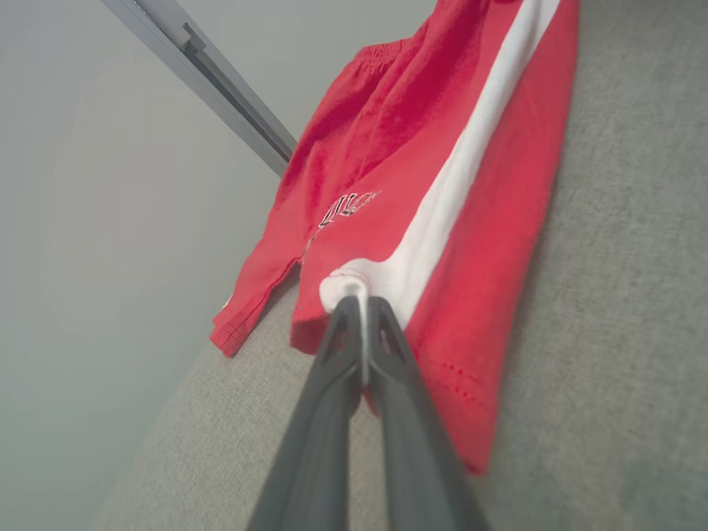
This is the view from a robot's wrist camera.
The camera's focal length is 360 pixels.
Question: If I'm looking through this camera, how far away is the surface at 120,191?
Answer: 17.7 inches

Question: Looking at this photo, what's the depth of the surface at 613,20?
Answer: 8.2 inches

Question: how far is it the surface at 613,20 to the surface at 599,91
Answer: 2.6 inches

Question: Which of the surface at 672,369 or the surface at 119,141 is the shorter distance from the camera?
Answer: the surface at 672,369

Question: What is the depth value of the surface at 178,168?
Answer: 19.3 inches

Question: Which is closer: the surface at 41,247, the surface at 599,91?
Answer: the surface at 599,91

